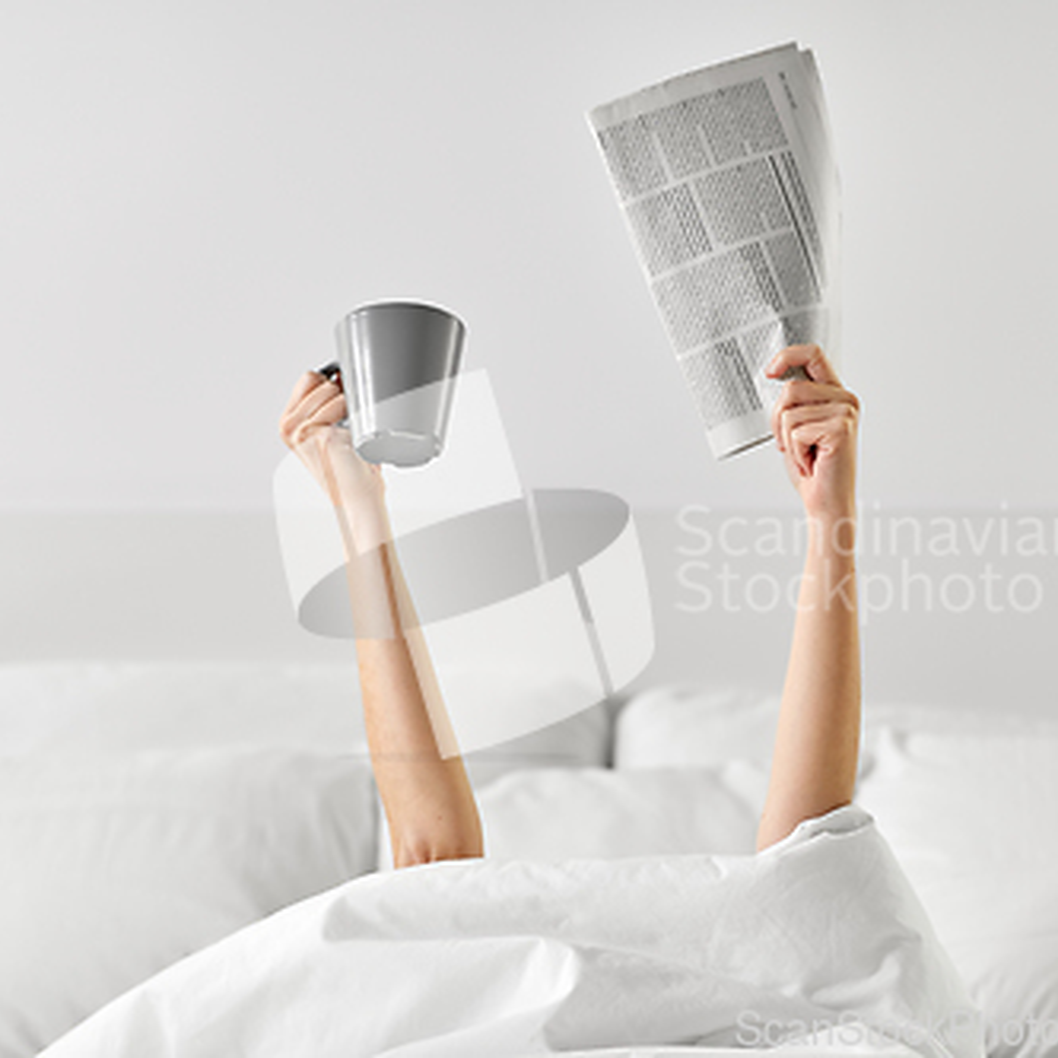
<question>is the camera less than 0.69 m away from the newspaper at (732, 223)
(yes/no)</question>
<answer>no</answer>
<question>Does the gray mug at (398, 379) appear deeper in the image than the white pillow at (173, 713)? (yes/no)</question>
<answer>no</answer>
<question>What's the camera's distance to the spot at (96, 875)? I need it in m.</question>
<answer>~1.69 m</answer>
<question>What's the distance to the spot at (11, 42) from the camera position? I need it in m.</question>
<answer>~2.05 m</answer>
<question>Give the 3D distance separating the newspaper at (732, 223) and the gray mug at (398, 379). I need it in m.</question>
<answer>~0.25 m</answer>
